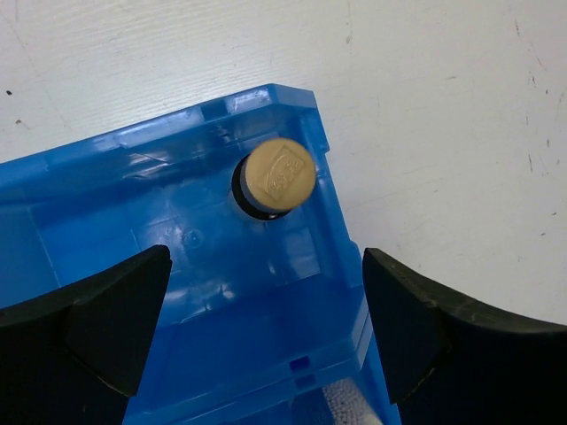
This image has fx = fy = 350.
the surface at 521,45 rearward offset from the blue bin near 133,155 - 5 inches
Distance (the surface at 299,220, the blue bin near 133,155) - 6 inches
distance camera to the surface at 299,220 - 11 inches
the surface at 480,216 camera distance - 12 inches
the surface at 237,241 depth value - 11 inches
direct distance the surface at 480,216–the surface at 362,77 - 6 inches
